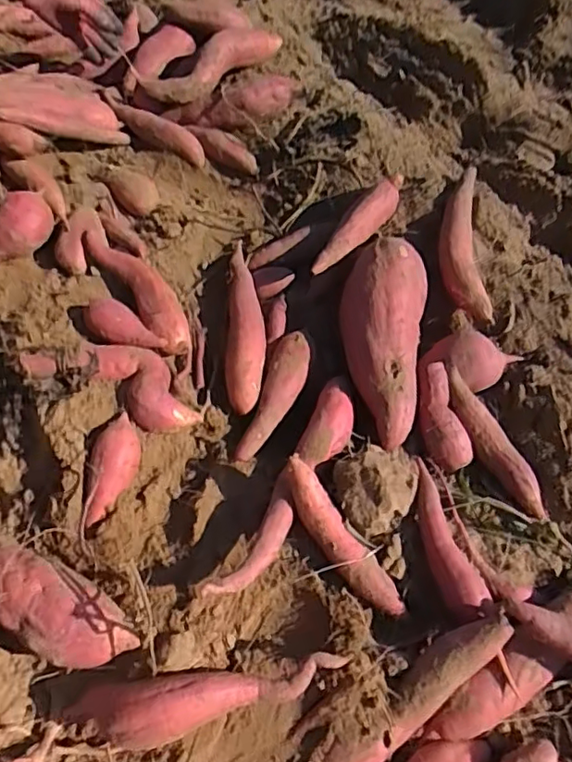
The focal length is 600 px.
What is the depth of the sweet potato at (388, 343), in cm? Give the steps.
Opposite edges: (402, 237), (381, 445)
Real span ≈ 24.1 cm
Span in the image = √((402 − 381)² + (445 − 237)²) = 209 px
Depth = focal length × real span / span in the image = 600 × 24.1 / 209 = 69.2 cm
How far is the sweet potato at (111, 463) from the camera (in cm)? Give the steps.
Opposite edges: (124, 411), (102, 519)
Real span ≈ 11.7 cm
Span in the image = √((124 − 102)² + (519 − 411)²) = 110 px
Depth = focal length × real span / span in the image = 600 × 11.7 / 110 = 63.8 cm
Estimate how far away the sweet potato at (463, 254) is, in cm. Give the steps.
Opposite edges: (468, 166), (487, 324)
Real span ≈ 20.4 cm
Span in the image = √((487 − 468)² + (324 − 166)²) = 159 px
Depth = focal length × real span / span in the image = 600 × 20.4 / 159 = 77.0 cm
